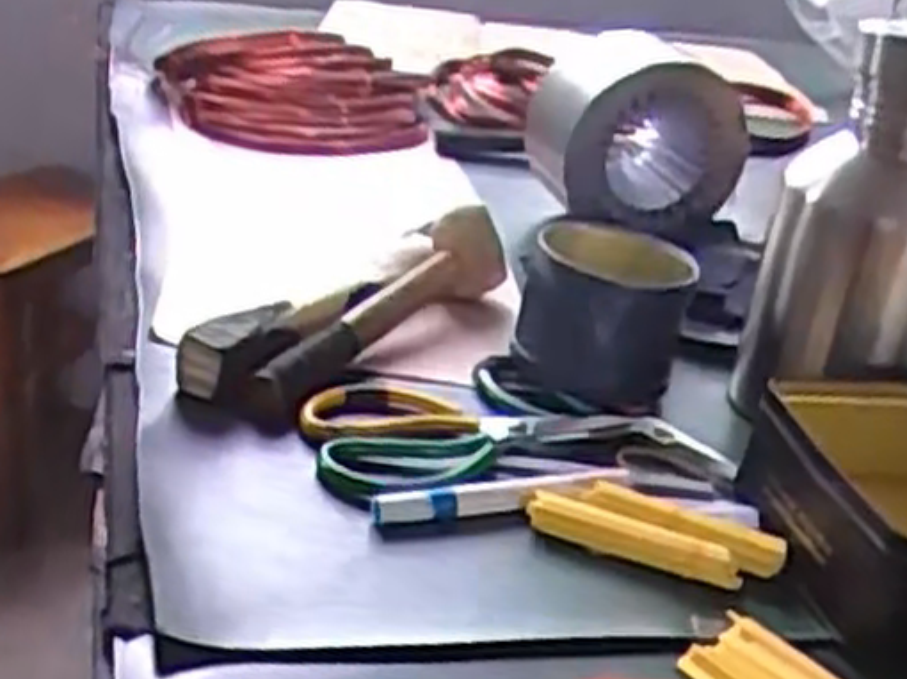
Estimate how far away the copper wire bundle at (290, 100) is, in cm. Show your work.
Edge pixels: (155, 80), (427, 80)
Actual span across the view: about 25.4 cm
Apparent span = 427 - 155 = 272 px
Focal length: about 1350 px
Depth = focal length * actual span / apparent span = 1350 * 25.4 / 272 = 126.1 cm
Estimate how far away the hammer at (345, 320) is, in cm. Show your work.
Edge pixels: (182, 395), (504, 249)
Actual span across the view: about 22.3 cm
Apparent span = sqrt((504 - 182)^2 + (395 - 249)^2) = 354 px
Depth = focal length * actual span / apparent span = 1350 * 22.3 / 354 = 85.0 cm
